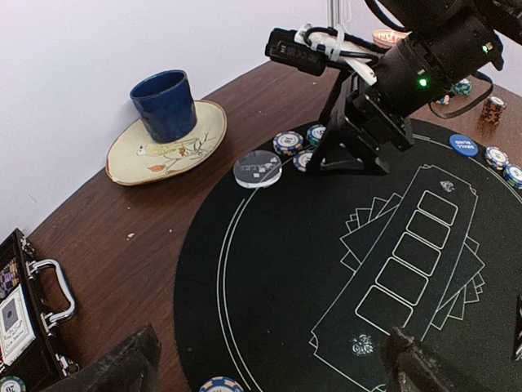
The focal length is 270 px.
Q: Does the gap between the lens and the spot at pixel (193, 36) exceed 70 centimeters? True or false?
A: false
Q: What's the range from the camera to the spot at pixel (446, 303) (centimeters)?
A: 21
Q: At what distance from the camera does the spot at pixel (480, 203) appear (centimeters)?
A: 27
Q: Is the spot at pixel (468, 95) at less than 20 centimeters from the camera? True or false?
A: false
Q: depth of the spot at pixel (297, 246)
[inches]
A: 11
